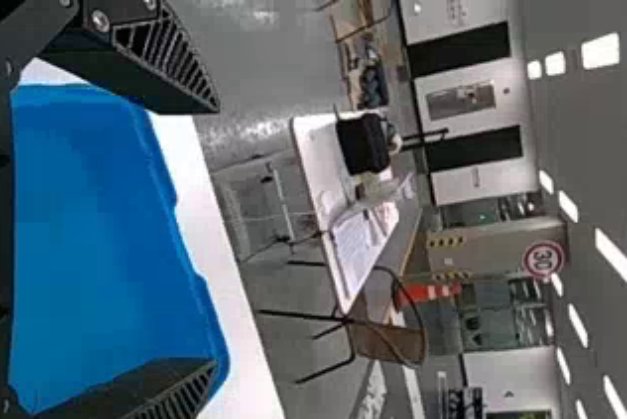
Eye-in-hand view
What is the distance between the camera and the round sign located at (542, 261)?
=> ~493 cm.
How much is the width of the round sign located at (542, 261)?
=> ~44 cm.
